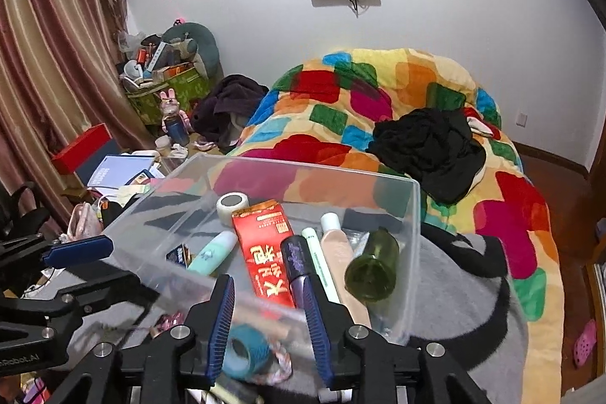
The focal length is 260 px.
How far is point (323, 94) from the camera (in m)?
0.70
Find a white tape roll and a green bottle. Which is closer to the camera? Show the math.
White tape roll: at (232, 201), depth ≈ 30.5 cm
Green bottle: at (372, 268), depth ≈ 17.4 cm
Depths: 17.4 < 30.5
Closer to the camera: green bottle
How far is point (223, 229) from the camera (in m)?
0.30
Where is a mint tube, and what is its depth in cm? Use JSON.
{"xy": [214, 251], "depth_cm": 24.7}
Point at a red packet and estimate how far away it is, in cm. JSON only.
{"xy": [267, 251], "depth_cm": 25.1}
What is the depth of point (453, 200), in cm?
43.2
